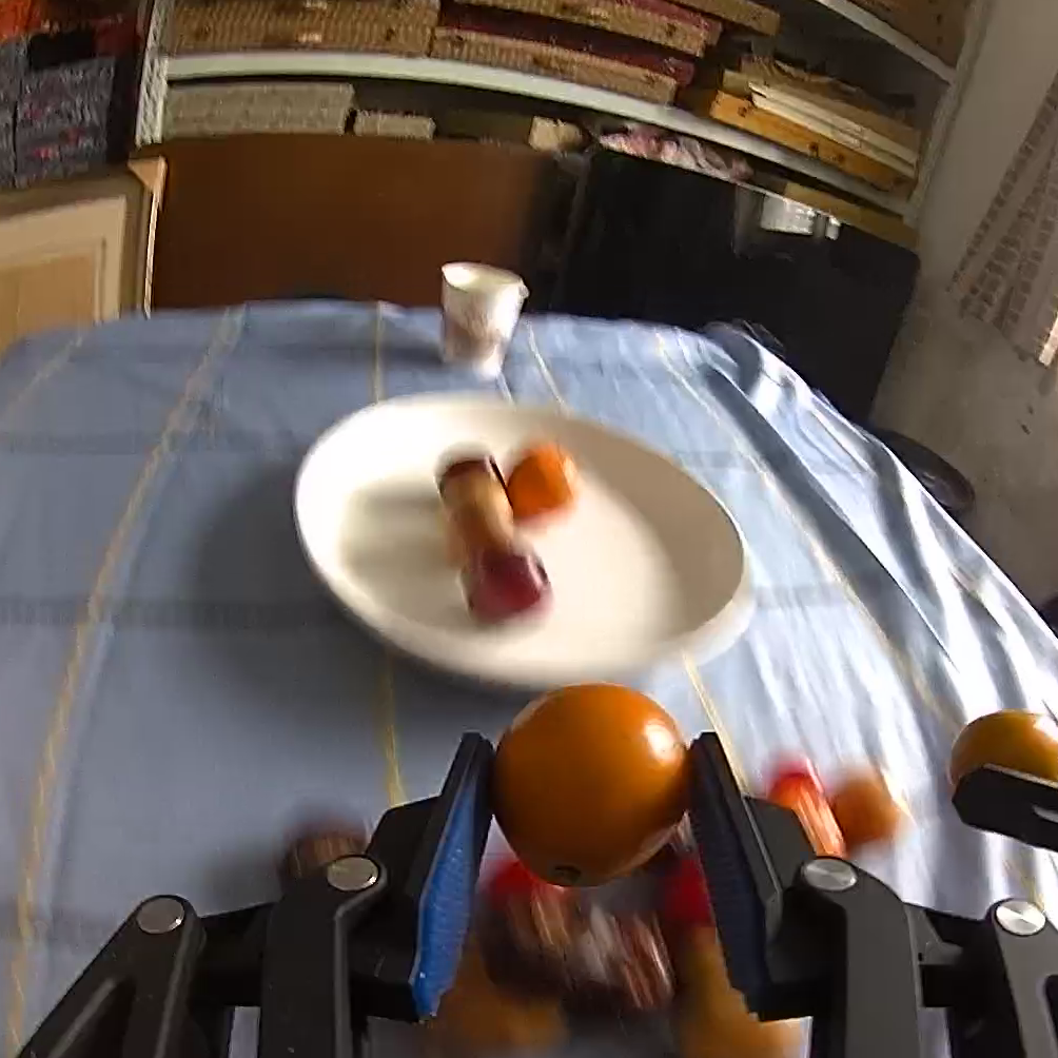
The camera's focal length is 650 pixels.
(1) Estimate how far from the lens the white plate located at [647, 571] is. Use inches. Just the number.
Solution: 15.3
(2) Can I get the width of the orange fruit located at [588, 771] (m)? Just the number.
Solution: 0.036
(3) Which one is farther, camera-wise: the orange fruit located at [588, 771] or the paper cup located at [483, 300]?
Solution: paper cup
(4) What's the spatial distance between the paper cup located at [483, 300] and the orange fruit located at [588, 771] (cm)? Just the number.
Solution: 49.5
